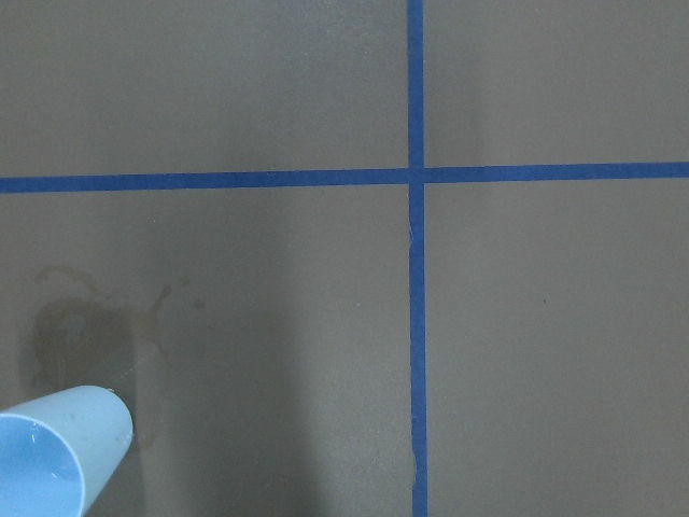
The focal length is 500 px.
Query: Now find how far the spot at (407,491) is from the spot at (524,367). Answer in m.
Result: ~0.114 m
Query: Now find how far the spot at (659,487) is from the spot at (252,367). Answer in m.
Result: ~0.287 m
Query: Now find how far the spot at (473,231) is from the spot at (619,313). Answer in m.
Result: ~0.112 m
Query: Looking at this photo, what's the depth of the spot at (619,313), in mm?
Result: It's 327 mm away.
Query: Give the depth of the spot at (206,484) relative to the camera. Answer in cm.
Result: Roughly 33.3 cm from the viewpoint.
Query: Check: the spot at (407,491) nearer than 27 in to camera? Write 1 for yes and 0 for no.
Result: 1
